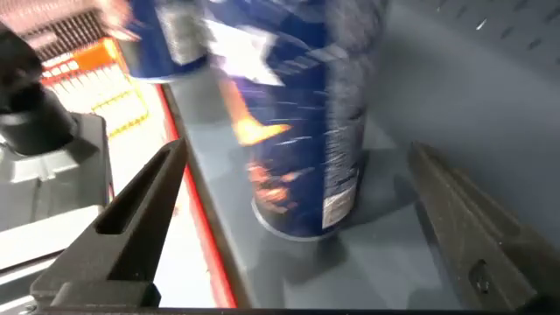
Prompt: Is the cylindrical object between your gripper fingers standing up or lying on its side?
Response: It is standing upright.

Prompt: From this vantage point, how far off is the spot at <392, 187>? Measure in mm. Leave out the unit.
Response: 191

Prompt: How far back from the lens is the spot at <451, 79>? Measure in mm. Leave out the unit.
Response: 243

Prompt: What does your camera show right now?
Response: A dark blue cylindrical container stands on a grey shelf between two dark gripper fingers, with another blue container and a blurry orange basket-like object further back.

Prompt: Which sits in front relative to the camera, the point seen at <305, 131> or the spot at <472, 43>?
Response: point seen at <305, 131>

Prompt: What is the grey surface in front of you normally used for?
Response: It is a shelf, normally used for holding or displaying items.

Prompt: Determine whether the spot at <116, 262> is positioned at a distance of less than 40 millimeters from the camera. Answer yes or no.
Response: no

